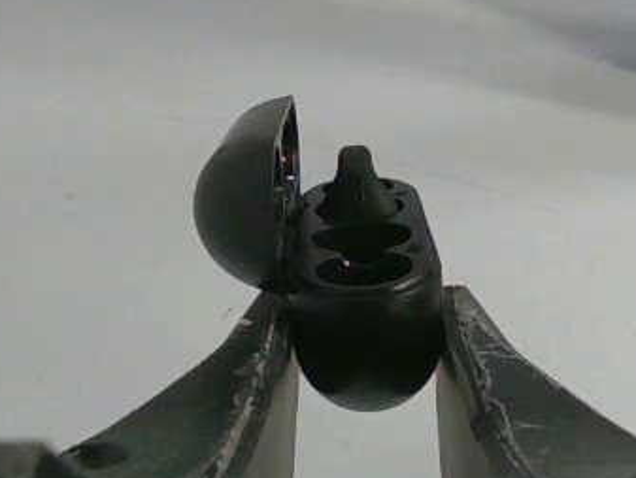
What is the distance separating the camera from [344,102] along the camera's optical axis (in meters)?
0.489

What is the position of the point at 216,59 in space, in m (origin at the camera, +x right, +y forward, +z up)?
(-0.062, 0.502, 0.111)

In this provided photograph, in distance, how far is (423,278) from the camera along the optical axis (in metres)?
0.122

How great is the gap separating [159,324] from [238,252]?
28.0cm

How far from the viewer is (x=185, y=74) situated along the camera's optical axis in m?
0.492

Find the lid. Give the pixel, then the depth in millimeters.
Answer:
(244, 191), 124 millimeters

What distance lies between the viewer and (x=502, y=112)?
0.497 metres

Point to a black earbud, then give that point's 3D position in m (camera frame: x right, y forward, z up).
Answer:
[353, 178], at (0.007, 0.141, 0.011)

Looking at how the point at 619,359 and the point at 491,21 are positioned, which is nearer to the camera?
the point at 619,359

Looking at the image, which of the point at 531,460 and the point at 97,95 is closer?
the point at 531,460

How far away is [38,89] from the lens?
0.475 metres

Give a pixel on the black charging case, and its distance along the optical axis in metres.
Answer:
(363,295), 0.119 metres

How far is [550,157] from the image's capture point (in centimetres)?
47.7

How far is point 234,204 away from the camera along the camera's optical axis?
12.3cm

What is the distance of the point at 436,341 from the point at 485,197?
342mm

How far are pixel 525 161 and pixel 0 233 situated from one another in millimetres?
289

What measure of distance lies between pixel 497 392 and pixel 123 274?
332 mm

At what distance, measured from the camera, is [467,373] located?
0.104 metres

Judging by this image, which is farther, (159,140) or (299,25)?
(299,25)

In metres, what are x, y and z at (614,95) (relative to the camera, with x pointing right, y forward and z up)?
(0.195, 0.515, 0.094)
